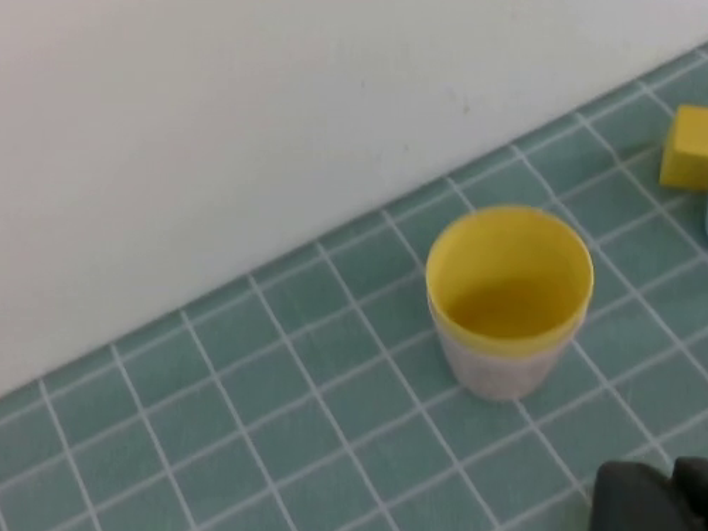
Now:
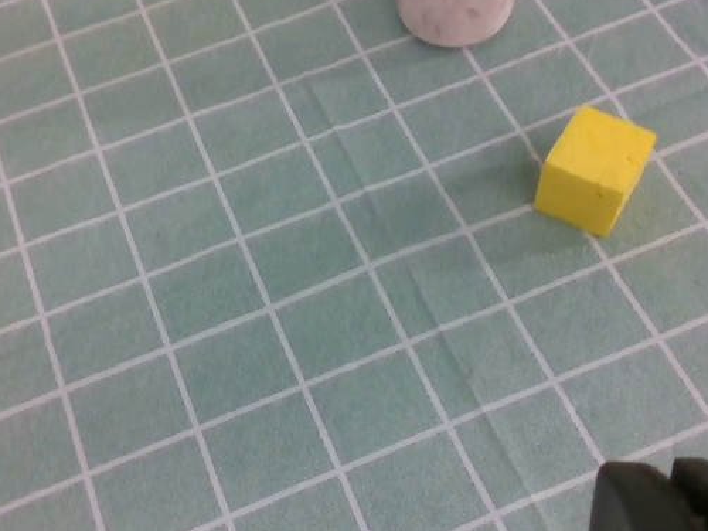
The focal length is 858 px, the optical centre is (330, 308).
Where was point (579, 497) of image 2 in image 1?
out of view
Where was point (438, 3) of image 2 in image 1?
[490, 385]
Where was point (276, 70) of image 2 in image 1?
[344, 431]
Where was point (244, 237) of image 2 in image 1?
out of view
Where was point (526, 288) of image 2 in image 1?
out of view
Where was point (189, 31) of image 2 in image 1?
[260, 393]
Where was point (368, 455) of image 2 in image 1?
out of view
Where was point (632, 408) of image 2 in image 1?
out of view
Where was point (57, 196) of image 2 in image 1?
out of view
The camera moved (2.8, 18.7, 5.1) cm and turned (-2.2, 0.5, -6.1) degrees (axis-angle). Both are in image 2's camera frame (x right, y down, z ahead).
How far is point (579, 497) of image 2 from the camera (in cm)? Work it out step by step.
In image 1: out of view, so can't triangulate
Depth by eye ≈ 34.7 cm
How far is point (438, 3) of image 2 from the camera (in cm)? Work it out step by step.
In image 1: (490, 385)
Lens distortion: small
With the camera's turn undone = (490, 385) rotated by (2.2, -0.5, 6.1) degrees = (475, 368)
Disparity in y = 368 − 3 = 365 px
Pixels from centre = 368 − 308 = 60 px
Depth = (focal length × move down − pixels from centre × move ahead) ÷ disparity = (858 × 18.7 − 60 × 5.1) ÷ 365 = (16044.6 − 306) ÷ 365 = 15738.6 ÷ 365 = 43.1 cm
